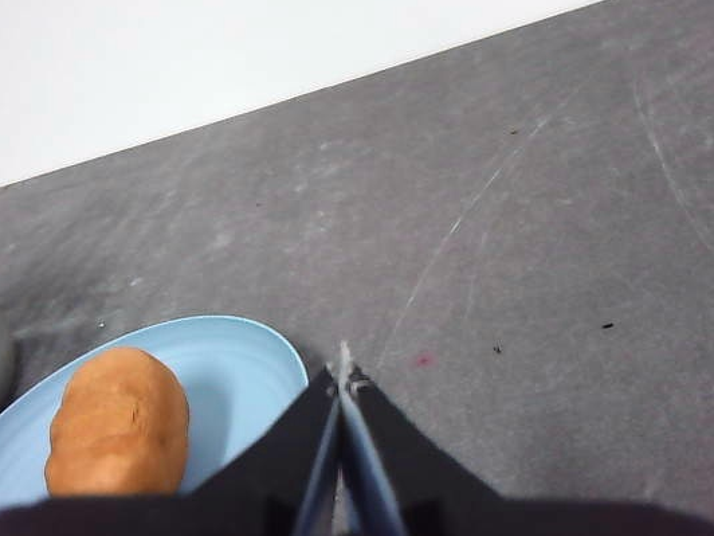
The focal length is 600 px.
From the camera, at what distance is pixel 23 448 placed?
0.334 meters

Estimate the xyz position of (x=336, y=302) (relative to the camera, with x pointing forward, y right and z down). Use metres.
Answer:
(0.375, -0.013, 0.022)

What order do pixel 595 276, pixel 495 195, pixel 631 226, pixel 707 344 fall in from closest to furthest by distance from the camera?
pixel 707 344
pixel 595 276
pixel 631 226
pixel 495 195

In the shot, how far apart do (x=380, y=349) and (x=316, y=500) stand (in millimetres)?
237

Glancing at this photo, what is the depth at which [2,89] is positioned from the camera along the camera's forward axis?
77.2 centimetres

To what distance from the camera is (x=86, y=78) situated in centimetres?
76.3

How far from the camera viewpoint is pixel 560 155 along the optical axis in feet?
1.435

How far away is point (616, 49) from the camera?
0.561 m

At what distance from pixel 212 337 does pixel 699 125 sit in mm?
348

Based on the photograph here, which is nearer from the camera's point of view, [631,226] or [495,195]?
[631,226]

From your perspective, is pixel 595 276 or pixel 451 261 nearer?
pixel 595 276

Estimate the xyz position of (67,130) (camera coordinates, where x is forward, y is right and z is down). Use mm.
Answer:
(803, -387, -183)

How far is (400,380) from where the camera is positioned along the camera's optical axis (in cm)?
30.5

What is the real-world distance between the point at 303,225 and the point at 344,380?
361 mm

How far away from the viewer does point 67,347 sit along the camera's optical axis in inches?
16.87

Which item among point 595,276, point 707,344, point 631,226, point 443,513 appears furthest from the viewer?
point 631,226

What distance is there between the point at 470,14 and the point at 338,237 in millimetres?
408

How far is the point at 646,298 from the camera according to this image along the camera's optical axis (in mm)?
299

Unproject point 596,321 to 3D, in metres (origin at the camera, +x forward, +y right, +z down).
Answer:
(0.297, 0.116, 0.026)

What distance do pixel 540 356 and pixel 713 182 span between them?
6.53 inches

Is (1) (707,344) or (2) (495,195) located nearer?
(1) (707,344)

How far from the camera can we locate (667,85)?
0.473 metres

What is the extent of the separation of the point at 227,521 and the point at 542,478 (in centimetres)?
21.1
